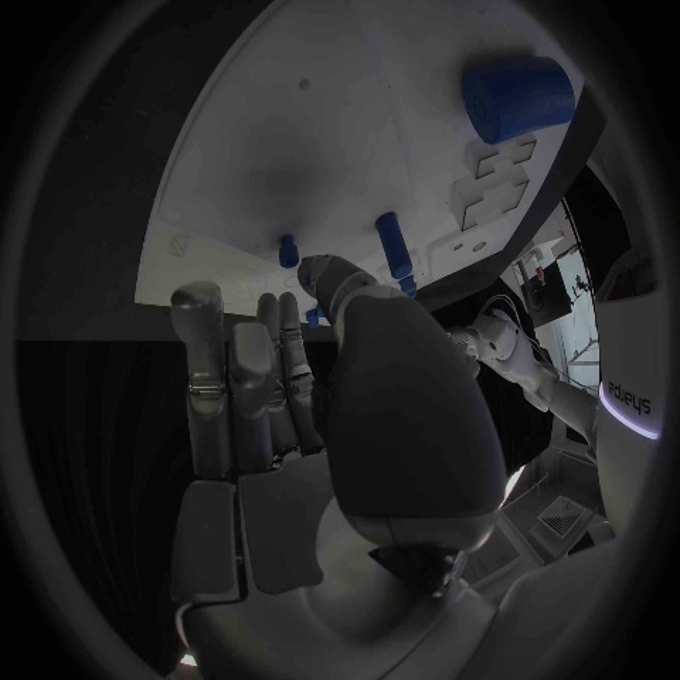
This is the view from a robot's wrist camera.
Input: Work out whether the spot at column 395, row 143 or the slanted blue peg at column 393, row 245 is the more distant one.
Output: The slanted blue peg at column 393, row 245 is further.
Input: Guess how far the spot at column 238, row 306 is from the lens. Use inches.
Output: 8.0 in from the camera.
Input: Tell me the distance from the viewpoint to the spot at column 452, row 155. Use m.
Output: Approximately 0.092 m.
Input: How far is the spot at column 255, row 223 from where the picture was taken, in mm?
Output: 94 mm from the camera.
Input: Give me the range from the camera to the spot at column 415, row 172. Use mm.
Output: Looks like 105 mm.
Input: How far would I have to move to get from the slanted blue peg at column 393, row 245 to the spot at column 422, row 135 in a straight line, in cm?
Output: I'd say 6.1 cm.
